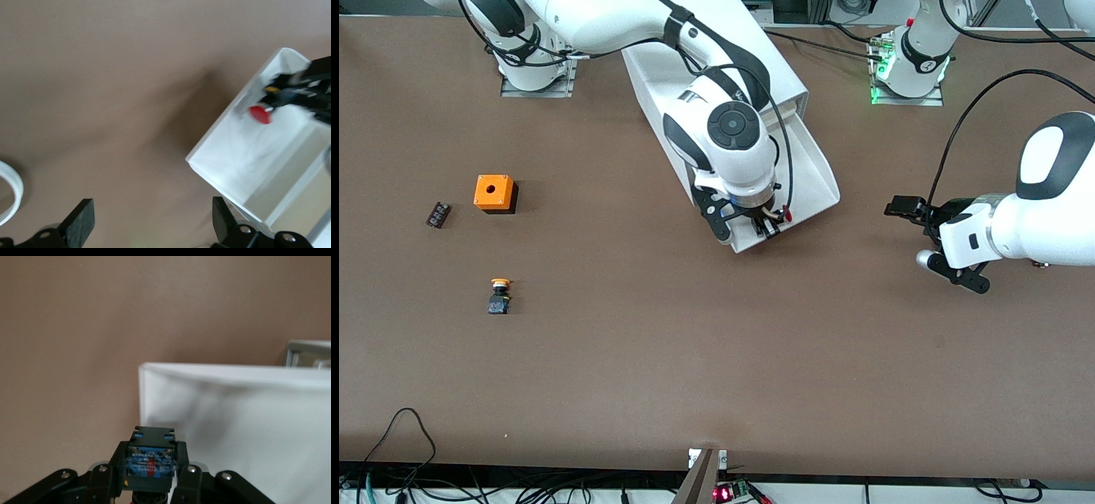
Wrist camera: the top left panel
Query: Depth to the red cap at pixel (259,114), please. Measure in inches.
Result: 13.6
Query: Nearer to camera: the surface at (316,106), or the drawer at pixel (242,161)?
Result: surface at (316,106)
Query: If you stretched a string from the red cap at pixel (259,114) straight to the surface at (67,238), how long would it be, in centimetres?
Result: 32.9
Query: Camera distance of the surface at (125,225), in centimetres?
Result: 54.0
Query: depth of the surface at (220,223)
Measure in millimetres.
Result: 125
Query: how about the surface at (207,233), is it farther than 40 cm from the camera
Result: yes
